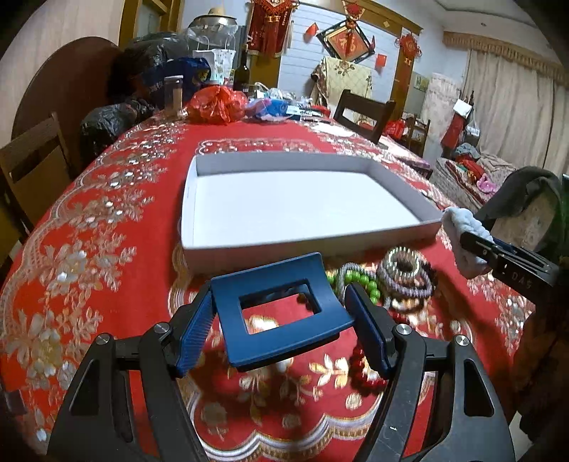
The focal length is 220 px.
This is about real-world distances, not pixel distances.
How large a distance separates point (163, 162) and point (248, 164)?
0.589 ft

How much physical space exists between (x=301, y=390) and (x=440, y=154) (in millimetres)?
3783

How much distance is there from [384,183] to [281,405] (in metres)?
0.39

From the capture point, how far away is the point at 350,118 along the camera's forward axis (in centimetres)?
262.9

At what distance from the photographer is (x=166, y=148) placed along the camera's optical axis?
0.43 metres

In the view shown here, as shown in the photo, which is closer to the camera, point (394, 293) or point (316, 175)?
point (394, 293)

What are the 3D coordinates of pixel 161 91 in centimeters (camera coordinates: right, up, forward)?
(-46.6, 55.1, 62.8)

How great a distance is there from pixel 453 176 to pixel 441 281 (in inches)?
105.67

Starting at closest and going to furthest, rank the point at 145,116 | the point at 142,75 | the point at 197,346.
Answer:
the point at 197,346 → the point at 142,75 → the point at 145,116

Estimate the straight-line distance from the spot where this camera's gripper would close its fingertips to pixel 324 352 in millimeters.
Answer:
63

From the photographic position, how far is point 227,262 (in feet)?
0.59

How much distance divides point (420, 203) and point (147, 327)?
0.39 metres

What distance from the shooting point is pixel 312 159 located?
35.9 centimetres

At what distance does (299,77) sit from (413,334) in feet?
9.95

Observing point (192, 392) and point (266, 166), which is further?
point (266, 166)

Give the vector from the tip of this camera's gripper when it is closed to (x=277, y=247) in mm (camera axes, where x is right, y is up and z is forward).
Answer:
(-3, 22, 53)

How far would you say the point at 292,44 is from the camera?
198.5cm

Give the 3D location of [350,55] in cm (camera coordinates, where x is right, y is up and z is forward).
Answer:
(94.5, 244.2, 216.6)

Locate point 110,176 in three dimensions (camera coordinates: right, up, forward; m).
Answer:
(-0.323, 0.106, 0.311)

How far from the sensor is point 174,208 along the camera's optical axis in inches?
10.04

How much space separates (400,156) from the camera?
1.81 metres

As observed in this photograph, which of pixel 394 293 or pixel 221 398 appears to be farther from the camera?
pixel 394 293

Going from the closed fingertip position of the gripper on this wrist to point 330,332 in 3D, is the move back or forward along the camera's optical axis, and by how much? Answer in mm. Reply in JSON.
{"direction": "back", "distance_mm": 42}

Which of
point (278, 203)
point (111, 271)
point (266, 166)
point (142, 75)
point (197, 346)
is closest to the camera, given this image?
point (197, 346)

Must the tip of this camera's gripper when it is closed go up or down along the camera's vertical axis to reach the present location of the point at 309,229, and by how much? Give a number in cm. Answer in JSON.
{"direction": "up", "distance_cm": 3.9}

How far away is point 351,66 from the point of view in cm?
220.1

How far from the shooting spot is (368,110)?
78.7 cm
